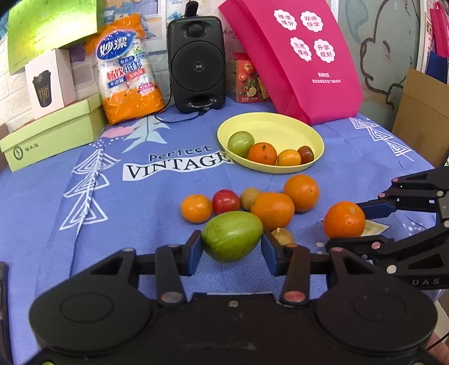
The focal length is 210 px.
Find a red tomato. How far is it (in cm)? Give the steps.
Pixel: (225, 200)
Edge pixels: (212, 203), (239, 197)
Apparent size = √((239 − 212)² + (203 − 197)²) = 28 px
True size ≈ 2.8 cm
Distance = focal length × true size ÷ apparent size = 210 × 2.8 ÷ 28 = 21.0 cm
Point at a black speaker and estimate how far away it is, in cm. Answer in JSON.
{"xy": [195, 43], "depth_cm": 36.4}
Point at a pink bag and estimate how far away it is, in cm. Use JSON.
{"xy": [295, 45], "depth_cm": 39.3}
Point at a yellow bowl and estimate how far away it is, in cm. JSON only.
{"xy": [284, 132], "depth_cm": 38.9}
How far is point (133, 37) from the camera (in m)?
0.356
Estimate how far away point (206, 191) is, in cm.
26.0
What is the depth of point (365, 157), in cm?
33.1
